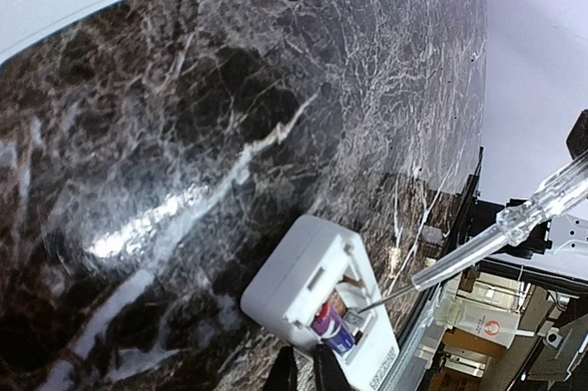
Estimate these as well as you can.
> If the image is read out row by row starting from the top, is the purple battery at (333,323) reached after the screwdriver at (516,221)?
Yes.
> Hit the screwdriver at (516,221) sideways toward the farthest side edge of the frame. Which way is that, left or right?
Left.
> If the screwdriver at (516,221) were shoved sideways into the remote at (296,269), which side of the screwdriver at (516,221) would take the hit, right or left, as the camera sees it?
Left.
